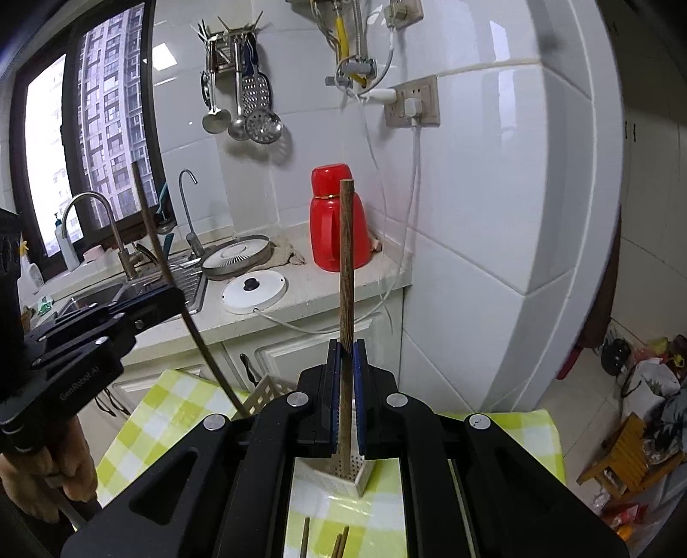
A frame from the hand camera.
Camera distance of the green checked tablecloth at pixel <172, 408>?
40.8 centimeters

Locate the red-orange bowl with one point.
The camera can't see the red-orange bowl from here.

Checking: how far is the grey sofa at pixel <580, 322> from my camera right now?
I can't find the grey sofa in this picture.

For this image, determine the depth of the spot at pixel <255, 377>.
61.1 centimeters

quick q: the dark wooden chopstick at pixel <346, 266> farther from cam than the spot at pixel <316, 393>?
Yes

